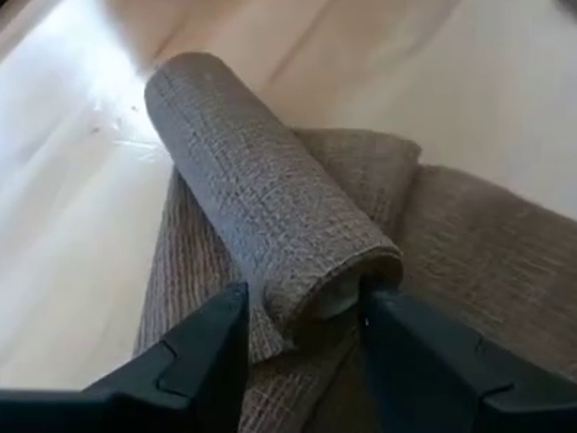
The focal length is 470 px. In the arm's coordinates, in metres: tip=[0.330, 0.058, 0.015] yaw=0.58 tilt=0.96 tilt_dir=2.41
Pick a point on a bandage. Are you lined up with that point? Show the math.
Bandage: at (267, 193)
Spot straight below the gripper: (298, 301)
Gap right in the image ≈ -0.005 m
Gap up in the image ≈ 0.027 m
Image right, in the arm's axes = (cos(yaw), sin(yaw)) = (cos(0.58), sin(0.58)) = (0.836, 0.548)
Image up, in the arm's axes = (-sin(yaw), cos(yaw)) = (-0.548, 0.836)
Move = gap right × image right + gap up × image up = -0.005 × (0.836, 0.548) + 0.027 × (-0.548, 0.836) = (-0.019, 0.020) m
Goal = tip + move = (0.330, 0.058) + (-0.019, 0.020) = (0.311, 0.078) m
Length of the move = √((-0.019)² + 0.020²) = 0.028 m
Lined up (within 0.02 m)? 0.028 ≥ 0.02, so no
